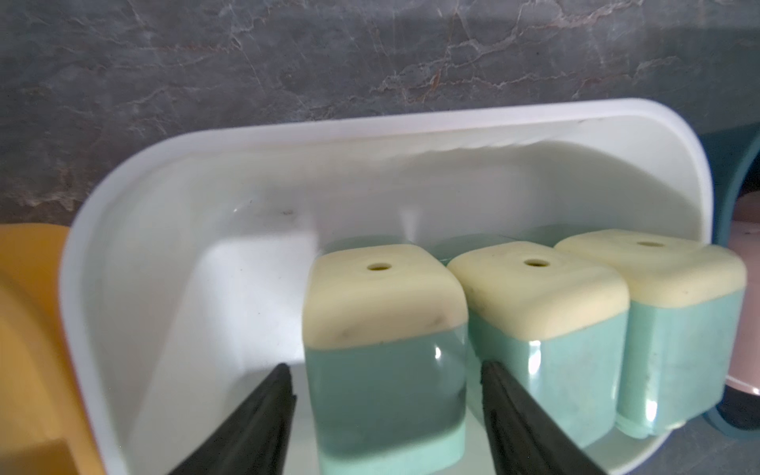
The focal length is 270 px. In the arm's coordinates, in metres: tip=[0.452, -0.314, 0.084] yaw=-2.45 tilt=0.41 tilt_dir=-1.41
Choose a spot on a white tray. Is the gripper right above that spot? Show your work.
White tray: at (357, 183)
Going straight down, the gripper lands at: (383, 380)
Gap right in the image: about -0.001 m
Gap up in the image: about 0.068 m
Image right, in the arm's axes = (cos(yaw), sin(yaw)) = (cos(-2.45), sin(-2.45)) = (-0.770, -0.638)
Image up, in the arm's axes = (-sin(yaw), cos(yaw)) = (0.638, -0.770)
Move = gap right * image right + gap up * image up = -0.001 * (-0.770, -0.638) + 0.068 * (0.638, -0.770) = (0.044, -0.052) m
Goal = tip + move = (0.452, -0.314) + (0.044, -0.052) = (0.496, -0.366) m
Distance to move = sqrt(0.044^2 + (-0.052)^2) = 0.068 m
Lined up (within 0.02 m)? 0.068 >= 0.02, so no
